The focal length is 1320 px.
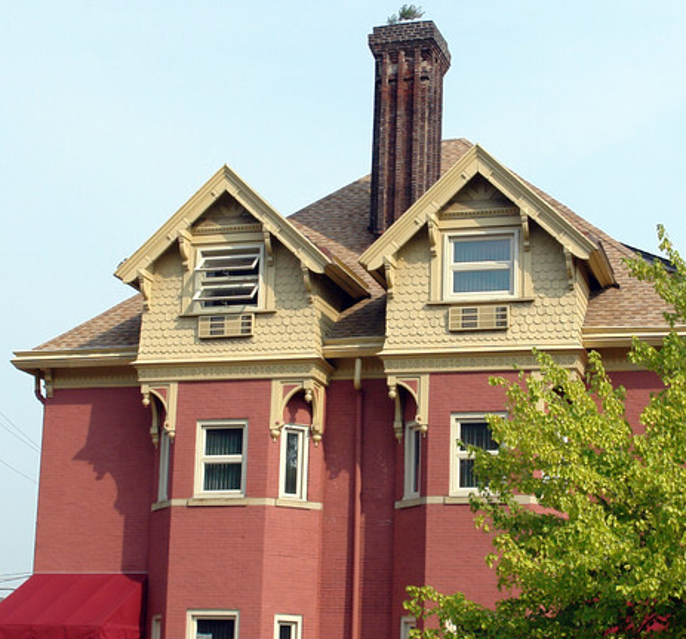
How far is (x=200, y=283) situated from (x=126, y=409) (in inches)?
123

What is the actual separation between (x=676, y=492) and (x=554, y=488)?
76.2 inches

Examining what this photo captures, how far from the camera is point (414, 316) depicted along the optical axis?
24992mm

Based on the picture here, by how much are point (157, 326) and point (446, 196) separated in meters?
6.27

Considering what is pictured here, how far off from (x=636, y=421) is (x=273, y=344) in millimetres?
7015

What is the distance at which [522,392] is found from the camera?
59.7 feet

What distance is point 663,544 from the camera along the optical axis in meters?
15.3

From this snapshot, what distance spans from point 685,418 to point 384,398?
10257 millimetres

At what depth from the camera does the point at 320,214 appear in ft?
101

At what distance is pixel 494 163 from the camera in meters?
24.6

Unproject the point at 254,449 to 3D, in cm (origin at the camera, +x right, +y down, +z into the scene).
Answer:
(-170, 249, 2520)

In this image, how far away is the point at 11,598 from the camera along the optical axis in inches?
990

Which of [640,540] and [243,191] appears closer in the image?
[640,540]

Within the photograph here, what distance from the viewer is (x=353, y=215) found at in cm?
3025

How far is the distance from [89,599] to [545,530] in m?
11.4

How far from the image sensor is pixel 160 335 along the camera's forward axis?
26.3 metres

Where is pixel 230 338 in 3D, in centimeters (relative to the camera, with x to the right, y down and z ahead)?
(-219, 38, 2586)

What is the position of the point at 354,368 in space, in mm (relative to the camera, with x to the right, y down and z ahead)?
(232, 955, 25736)

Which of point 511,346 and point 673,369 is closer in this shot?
point 673,369

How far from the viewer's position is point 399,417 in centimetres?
2513
